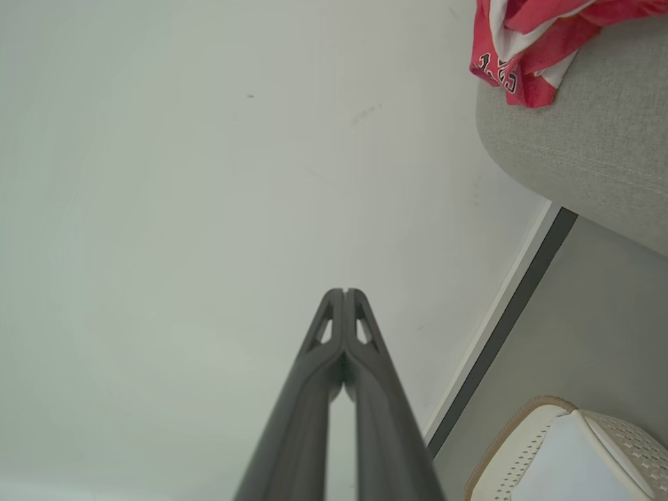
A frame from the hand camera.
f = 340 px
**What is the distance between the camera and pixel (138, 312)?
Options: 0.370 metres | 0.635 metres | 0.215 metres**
0.635 metres

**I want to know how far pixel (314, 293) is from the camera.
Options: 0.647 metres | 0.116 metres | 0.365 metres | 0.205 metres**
0.647 metres

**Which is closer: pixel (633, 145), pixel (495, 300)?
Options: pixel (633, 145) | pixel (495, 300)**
pixel (633, 145)

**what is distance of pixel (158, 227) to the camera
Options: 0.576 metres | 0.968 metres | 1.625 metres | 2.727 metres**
0.576 metres

